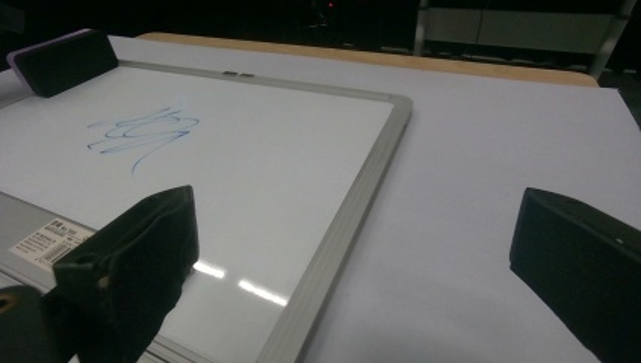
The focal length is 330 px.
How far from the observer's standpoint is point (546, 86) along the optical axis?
0.35m

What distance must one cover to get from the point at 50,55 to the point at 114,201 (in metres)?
0.27

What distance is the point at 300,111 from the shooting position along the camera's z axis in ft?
1.07

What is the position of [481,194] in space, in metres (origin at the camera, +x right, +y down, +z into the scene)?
(0.114, 0.009, 0.231)

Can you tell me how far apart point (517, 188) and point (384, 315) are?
5.60 inches

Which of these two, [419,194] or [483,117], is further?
[483,117]

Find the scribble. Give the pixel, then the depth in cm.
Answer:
(141, 132), 31.5 cm

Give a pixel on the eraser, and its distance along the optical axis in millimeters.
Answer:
(65,62), 395 millimeters

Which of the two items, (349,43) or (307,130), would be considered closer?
(307,130)

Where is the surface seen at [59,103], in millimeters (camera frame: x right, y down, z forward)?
(-302, -90, 379)

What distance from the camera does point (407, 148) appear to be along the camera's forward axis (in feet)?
0.91

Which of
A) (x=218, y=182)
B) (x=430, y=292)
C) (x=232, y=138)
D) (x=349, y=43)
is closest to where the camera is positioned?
(x=430, y=292)

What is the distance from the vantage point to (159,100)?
366mm

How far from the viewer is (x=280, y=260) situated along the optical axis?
0.19 metres

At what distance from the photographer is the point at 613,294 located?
0.07 metres

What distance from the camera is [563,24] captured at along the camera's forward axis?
1327 mm

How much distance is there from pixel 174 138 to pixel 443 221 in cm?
24.2

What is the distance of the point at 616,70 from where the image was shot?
1.64 m

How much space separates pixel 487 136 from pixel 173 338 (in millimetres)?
277
